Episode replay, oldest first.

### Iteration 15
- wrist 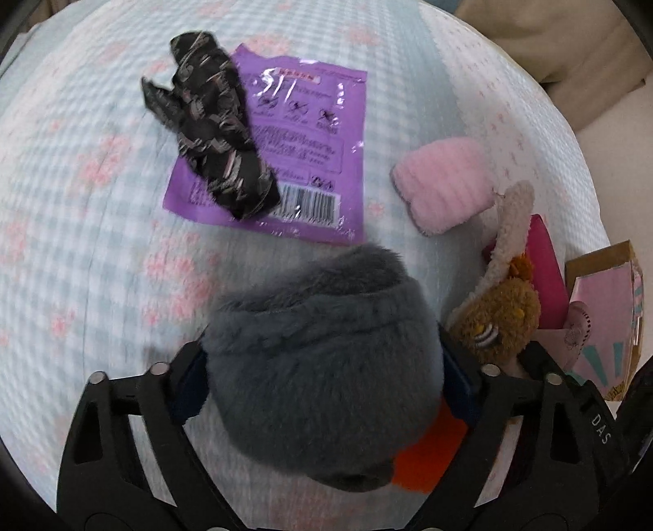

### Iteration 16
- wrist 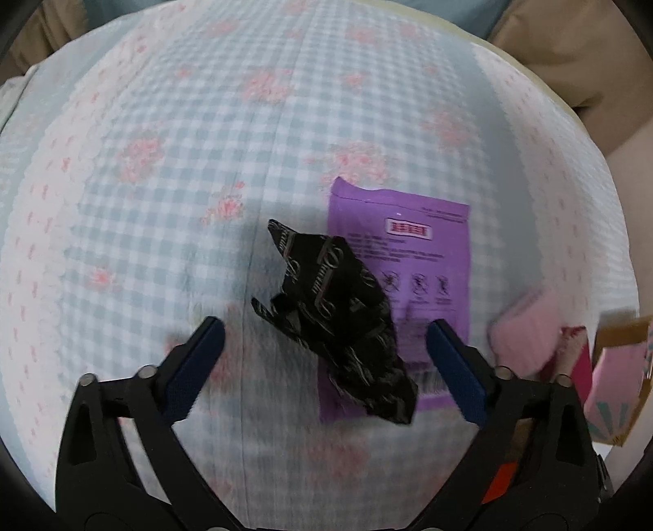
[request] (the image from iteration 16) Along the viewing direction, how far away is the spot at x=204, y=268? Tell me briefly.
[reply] Close to 0.135 meters.
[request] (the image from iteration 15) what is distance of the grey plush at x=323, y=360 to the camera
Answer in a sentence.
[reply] I'd say 0.069 meters.
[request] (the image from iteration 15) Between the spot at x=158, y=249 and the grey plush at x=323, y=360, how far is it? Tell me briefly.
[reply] Estimated: 0.093 meters.
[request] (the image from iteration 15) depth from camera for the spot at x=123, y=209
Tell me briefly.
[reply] Approximately 0.100 meters.
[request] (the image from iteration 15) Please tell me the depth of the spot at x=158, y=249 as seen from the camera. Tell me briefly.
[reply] 0.102 meters or so.
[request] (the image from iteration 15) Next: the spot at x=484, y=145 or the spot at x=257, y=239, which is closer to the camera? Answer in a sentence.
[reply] It looks like the spot at x=257, y=239 is nearer.
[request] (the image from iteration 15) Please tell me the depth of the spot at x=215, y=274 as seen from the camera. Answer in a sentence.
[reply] It's roughly 0.108 meters from the lens.
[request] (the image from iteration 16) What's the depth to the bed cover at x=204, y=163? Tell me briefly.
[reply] Approximately 0.153 meters.
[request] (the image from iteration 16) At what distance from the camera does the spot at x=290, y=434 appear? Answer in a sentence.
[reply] The spot at x=290, y=434 sits about 0.115 meters away.
